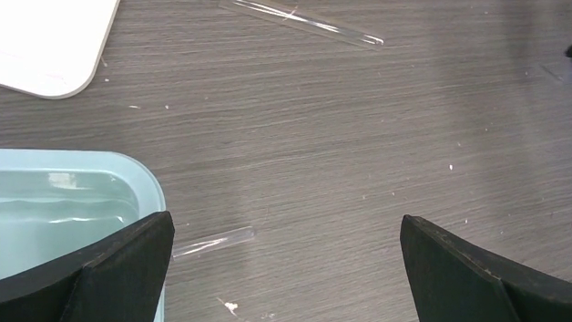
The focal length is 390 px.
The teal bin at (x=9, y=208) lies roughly 0.264 m from the fingertips.
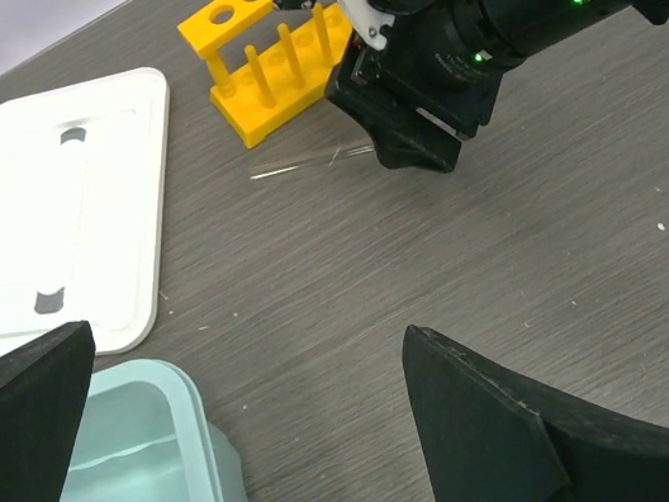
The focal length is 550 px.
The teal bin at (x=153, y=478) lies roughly 0.288 m from the fingertips.
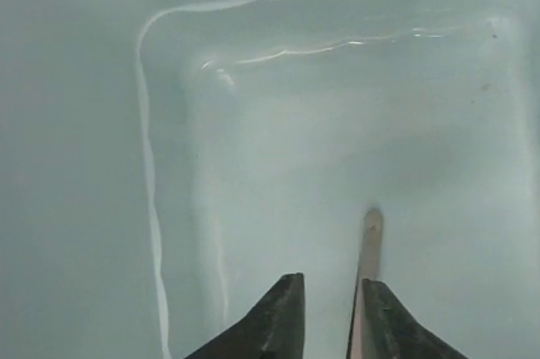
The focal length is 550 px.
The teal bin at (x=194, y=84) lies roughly 0.153 m from the fingertips.
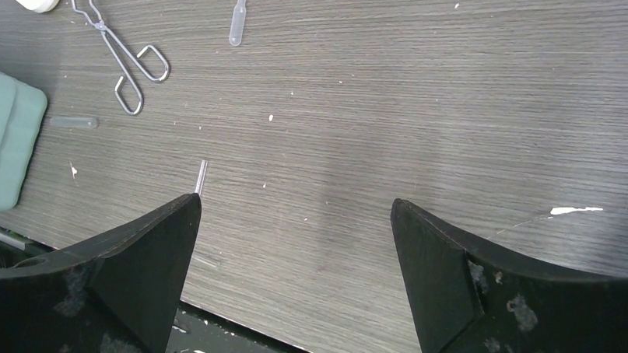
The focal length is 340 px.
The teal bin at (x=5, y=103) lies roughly 0.431 m from the fingertips.
